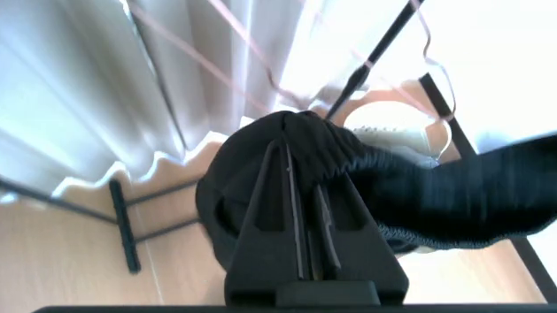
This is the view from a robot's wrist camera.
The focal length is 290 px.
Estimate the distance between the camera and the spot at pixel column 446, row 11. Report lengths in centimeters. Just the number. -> 108
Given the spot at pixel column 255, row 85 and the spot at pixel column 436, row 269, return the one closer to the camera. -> spot at pixel column 255, row 85
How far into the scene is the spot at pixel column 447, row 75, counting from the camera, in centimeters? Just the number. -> 157
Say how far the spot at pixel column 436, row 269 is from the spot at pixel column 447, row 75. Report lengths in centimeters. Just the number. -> 101
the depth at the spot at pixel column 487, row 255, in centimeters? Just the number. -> 143
